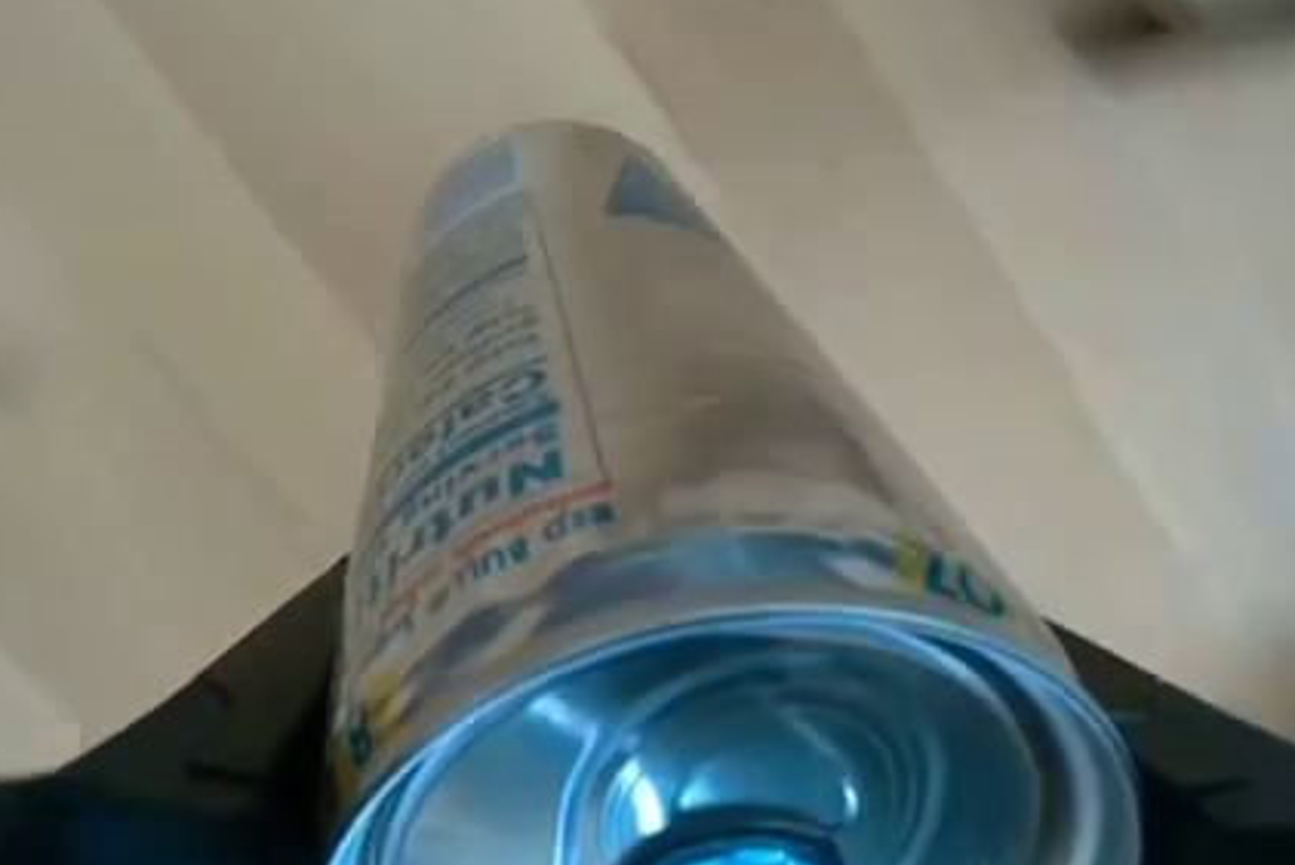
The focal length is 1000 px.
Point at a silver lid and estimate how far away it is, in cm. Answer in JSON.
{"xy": [795, 804], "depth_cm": 6.9}
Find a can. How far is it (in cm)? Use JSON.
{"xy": [733, 764], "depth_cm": 6.7}
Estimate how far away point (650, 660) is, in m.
0.063
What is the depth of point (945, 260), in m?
0.249
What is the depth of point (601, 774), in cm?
6.7
